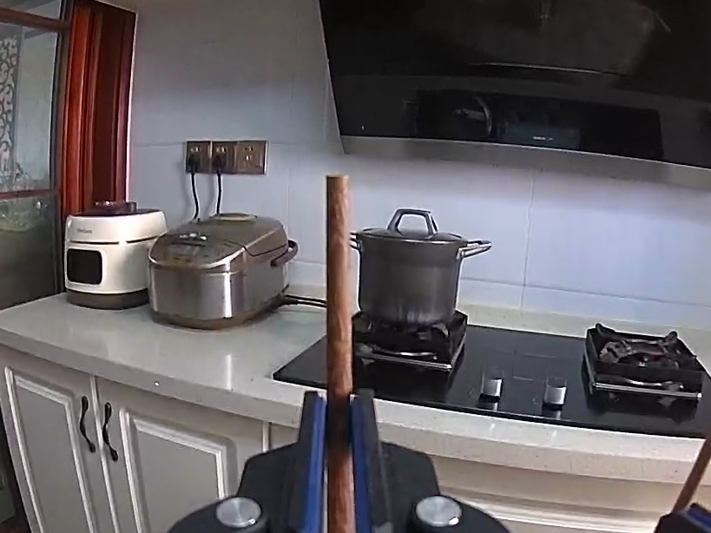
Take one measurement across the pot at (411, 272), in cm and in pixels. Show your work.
Actual size ≈ 21.0 cm
Edge pixels: (382, 321), (433, 218)
Apparent size = sqrt((433 - 382)^2 + (321 - 218)^2) = 115 px
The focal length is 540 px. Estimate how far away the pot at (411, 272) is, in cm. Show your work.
Distance = focal length * actual size / apparent size = 540 * 21.0 / 115 = 98.6 cm
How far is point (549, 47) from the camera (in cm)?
89.7
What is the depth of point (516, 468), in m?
0.693
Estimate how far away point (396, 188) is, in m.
1.274
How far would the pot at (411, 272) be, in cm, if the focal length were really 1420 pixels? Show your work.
Distance = focal length * actual size / apparent size = 1420 * 21.0 / 115 = 259.3 cm
